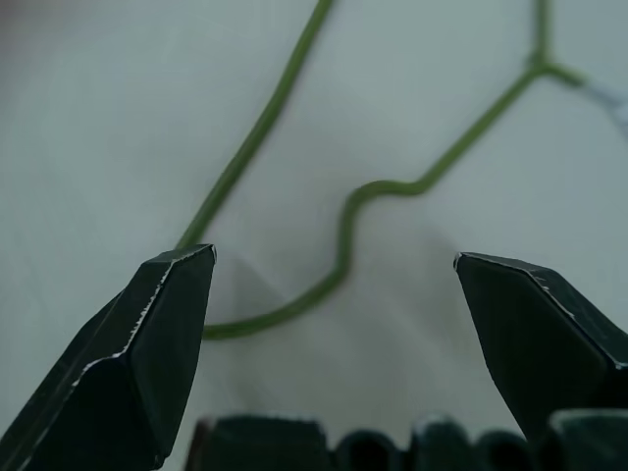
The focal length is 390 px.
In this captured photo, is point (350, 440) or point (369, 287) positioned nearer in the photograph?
point (350, 440)

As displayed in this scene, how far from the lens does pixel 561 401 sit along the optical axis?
63 mm

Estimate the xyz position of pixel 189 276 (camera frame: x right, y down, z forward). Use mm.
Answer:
(-25, 9, 81)

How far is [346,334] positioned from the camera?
0.393ft

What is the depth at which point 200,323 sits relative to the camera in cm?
8.9

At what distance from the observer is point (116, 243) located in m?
0.12

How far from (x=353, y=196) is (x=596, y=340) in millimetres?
84

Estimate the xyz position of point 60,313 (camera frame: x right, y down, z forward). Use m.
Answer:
(-0.072, 0.023, 0.111)

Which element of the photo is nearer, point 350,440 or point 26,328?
point 350,440

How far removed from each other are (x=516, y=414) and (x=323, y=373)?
5.5cm

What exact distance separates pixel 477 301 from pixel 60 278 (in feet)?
0.38

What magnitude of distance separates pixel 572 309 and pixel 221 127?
0.361 ft

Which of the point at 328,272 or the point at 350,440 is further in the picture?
the point at 328,272

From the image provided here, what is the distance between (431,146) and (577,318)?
0.09 m

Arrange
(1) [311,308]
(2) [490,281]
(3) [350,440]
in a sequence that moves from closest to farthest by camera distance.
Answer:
(3) [350,440]
(2) [490,281]
(1) [311,308]

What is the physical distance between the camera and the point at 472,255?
0.10 metres

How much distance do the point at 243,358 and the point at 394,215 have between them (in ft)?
0.22

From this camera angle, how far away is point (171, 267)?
73 millimetres

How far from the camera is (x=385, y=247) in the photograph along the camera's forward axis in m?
0.13

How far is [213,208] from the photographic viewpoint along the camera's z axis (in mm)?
124

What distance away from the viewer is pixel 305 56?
14.1 cm

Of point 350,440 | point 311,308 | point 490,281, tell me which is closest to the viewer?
point 350,440

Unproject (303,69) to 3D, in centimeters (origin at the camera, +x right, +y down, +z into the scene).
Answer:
(-0.2, -6.0, 14.0)
